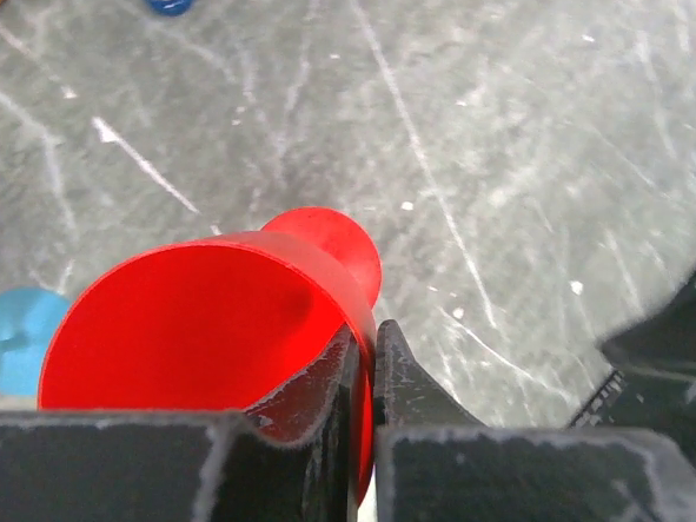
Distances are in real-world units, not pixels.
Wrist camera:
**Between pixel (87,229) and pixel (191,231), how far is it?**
Just about 7.1 cm.

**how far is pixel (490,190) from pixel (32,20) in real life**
Around 36.2 cm, point to point.

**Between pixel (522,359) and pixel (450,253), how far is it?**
Best guess: 10.6 cm.

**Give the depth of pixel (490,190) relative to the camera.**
41.1 cm from the camera.

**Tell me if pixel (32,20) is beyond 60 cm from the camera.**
No.

